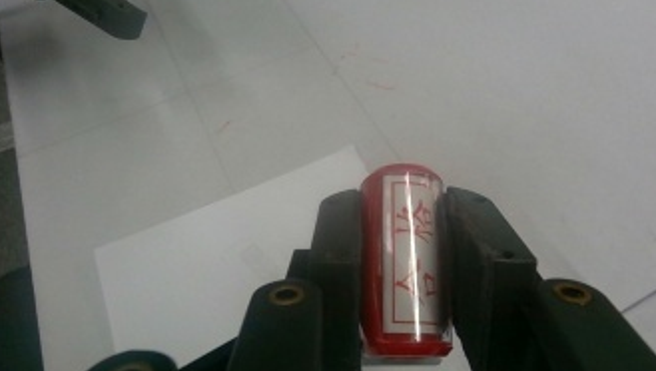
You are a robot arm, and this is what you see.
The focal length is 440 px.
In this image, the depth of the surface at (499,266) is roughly 2.8 in.
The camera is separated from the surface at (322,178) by 9.5 in.
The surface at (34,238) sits 9.4 in from the camera.
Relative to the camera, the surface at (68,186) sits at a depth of 10.1 in.
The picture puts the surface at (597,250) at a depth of 8.0 in.
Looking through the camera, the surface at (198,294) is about 8.3 in away.
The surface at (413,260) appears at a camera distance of 3.5 in.
